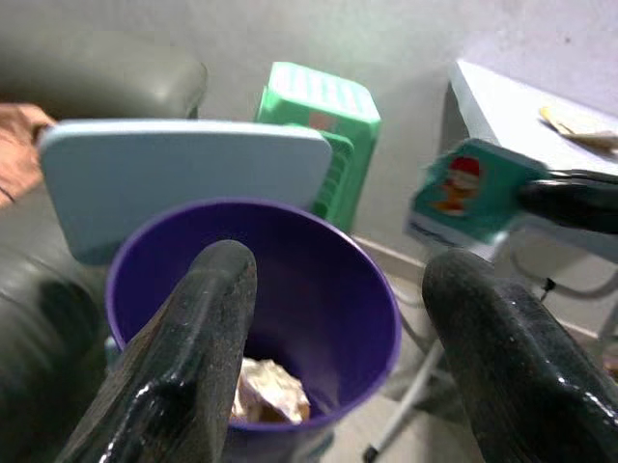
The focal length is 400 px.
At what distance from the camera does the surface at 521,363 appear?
6.1 centimeters, roughly.
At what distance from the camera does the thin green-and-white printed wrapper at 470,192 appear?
28.4 centimeters, roughly.
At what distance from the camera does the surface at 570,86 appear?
100.8 centimeters, roughly.
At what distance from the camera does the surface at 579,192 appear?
23.7 centimeters, roughly.
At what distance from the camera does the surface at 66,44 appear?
84.5 centimeters, roughly.
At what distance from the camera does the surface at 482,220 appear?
28.6 centimeters, roughly.
